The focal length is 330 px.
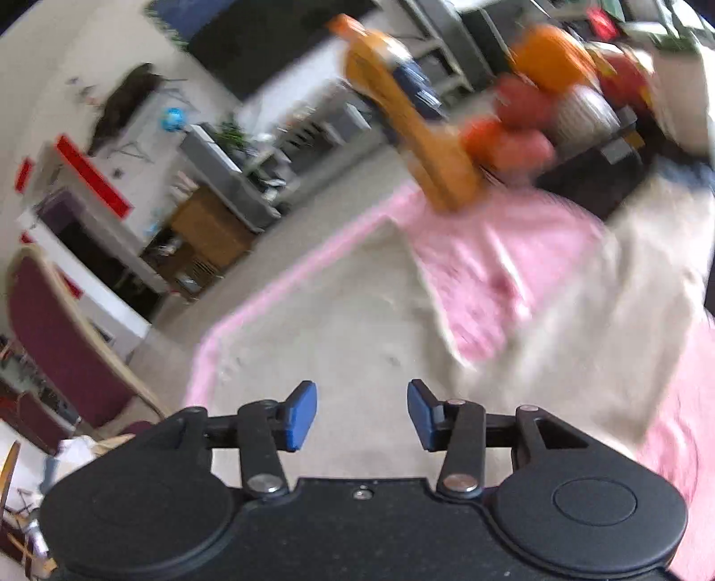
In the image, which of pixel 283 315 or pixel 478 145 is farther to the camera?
pixel 283 315

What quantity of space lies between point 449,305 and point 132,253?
342.4 cm

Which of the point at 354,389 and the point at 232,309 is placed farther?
the point at 232,309

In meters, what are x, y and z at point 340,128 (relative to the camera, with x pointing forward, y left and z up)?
(1.944, 0.155, 1.177)

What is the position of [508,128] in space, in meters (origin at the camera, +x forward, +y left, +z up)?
(0.372, -0.195, 0.243)

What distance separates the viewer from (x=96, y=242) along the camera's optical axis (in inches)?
111.13

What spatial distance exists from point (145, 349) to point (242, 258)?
1.59 m

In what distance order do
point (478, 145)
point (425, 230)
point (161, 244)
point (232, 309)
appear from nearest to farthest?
point (478, 145), point (425, 230), point (232, 309), point (161, 244)

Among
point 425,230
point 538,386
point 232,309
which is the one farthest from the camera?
point 232,309

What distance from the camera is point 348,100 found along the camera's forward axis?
1.93 meters

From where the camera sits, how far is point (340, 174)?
2.23 m

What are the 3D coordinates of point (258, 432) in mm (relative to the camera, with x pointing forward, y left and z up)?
(75, 26, -30)

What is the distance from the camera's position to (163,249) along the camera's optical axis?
220.4cm

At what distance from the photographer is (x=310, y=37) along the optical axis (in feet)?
5.34

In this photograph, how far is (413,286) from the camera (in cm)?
39.7

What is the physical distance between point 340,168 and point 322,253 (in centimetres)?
189.3

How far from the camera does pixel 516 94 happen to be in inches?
12.94

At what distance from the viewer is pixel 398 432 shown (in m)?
0.28

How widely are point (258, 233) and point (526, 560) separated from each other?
258.9 cm

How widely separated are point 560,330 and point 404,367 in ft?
0.51

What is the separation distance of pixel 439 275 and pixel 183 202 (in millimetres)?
2192

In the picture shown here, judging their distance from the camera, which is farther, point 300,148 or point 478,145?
point 300,148

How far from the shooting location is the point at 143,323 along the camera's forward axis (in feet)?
10.55
